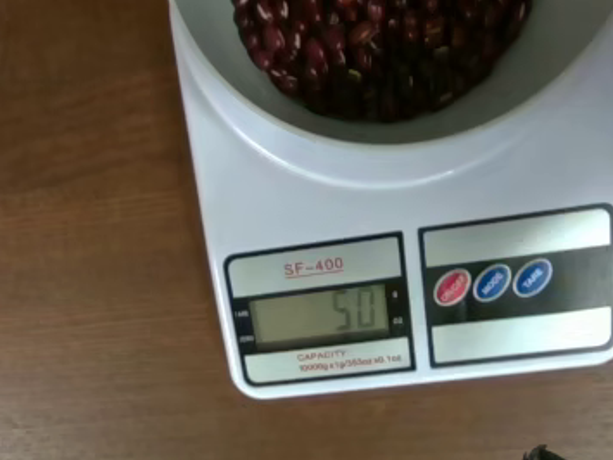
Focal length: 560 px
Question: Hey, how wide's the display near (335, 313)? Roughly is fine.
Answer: 2 centimeters.

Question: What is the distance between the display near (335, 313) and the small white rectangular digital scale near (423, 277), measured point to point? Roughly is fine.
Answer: 4 centimeters.

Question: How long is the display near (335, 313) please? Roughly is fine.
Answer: 5 centimeters.

